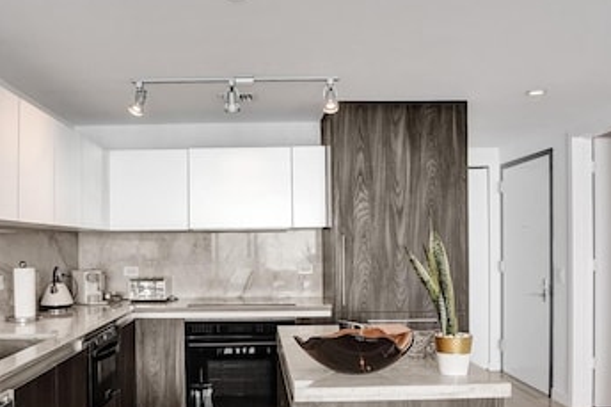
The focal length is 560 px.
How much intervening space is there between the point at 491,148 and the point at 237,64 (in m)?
3.75

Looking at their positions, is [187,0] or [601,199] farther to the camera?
[601,199]

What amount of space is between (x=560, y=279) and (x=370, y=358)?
3.60 meters

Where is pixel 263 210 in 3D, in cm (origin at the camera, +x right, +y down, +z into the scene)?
(-33, 6, 426)

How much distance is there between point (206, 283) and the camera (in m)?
4.58

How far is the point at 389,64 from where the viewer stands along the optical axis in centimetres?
330

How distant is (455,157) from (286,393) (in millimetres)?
2554

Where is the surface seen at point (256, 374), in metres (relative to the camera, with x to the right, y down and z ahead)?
(-0.35, 1.21, 3.84)

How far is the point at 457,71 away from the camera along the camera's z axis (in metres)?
3.48

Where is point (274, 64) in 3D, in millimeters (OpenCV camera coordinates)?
(-183, -766, 3154)

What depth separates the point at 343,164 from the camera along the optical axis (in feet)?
13.5

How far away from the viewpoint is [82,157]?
3759 millimetres

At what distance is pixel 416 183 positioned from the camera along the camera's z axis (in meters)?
4.14

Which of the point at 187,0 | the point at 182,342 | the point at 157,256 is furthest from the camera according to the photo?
the point at 157,256

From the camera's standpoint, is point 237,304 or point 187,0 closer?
point 187,0

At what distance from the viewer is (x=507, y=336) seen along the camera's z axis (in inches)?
228

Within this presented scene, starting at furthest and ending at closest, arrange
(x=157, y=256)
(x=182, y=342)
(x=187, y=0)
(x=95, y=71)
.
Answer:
(x=157, y=256), (x=182, y=342), (x=95, y=71), (x=187, y=0)

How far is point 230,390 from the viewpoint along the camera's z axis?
3852 millimetres

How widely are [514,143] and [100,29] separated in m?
4.42

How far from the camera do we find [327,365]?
6.06 feet

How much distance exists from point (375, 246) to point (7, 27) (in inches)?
106

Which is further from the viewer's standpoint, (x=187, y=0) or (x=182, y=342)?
(x=182, y=342)

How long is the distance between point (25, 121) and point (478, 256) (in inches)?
180
